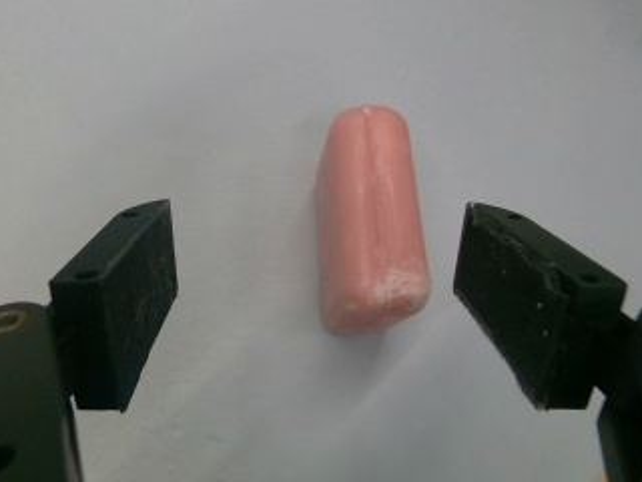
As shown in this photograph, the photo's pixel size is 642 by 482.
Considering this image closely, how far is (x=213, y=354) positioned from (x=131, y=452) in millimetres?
46

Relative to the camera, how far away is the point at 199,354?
17.1cm

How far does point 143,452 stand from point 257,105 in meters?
0.162

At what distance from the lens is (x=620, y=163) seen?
23.3cm

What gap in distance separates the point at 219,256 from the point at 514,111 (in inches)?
6.71

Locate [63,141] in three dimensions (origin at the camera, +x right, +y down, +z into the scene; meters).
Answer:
(-0.122, -0.047, 0.195)

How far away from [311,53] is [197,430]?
0.191 m

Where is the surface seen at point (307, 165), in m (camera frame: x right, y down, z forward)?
(-0.007, -0.036, 0.208)

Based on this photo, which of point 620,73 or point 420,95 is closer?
point 420,95

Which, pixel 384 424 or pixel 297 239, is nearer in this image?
pixel 384 424

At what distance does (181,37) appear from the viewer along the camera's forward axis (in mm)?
225

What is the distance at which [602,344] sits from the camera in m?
0.078

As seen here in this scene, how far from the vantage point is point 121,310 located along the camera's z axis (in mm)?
77

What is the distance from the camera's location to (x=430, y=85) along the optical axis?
0.766ft

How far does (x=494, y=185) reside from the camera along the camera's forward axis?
218 mm

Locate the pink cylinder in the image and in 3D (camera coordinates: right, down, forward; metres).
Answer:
[372, 219], at (0.016, -0.007, 0.144)

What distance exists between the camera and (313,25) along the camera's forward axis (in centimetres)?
23.8

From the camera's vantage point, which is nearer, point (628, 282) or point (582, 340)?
point (582, 340)
